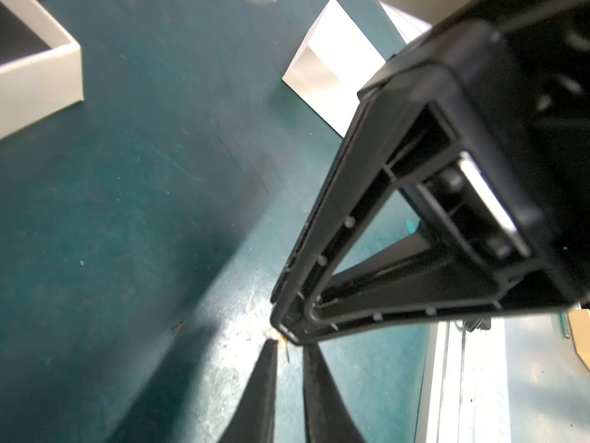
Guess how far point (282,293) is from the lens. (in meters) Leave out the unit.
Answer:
0.091
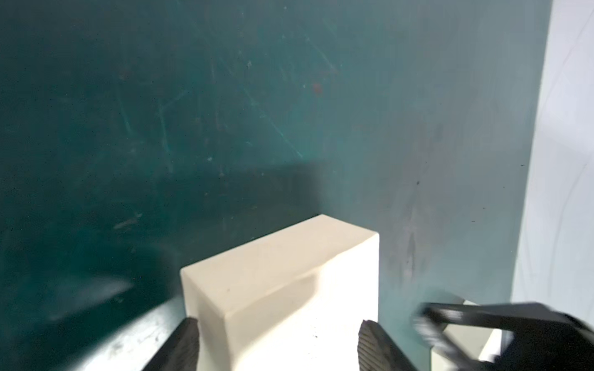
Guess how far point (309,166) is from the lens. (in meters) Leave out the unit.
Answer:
0.141
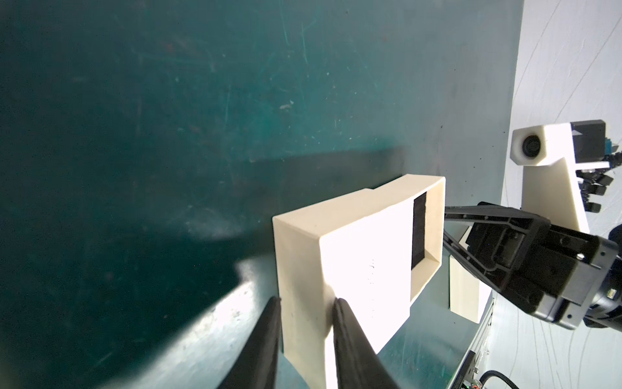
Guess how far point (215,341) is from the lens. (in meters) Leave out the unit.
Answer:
0.097
